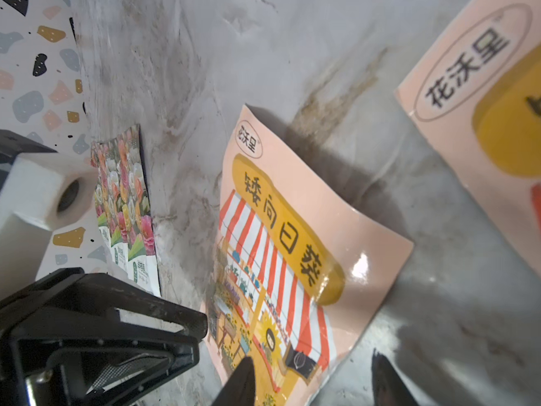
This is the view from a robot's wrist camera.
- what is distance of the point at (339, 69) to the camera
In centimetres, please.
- 10 centimetres
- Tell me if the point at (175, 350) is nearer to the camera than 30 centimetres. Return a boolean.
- True
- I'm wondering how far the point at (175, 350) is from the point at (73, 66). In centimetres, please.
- 68 centimetres
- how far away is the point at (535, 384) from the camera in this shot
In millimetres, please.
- 58 millimetres
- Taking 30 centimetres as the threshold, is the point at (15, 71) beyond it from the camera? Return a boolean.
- True
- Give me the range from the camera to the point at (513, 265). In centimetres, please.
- 6 centimetres
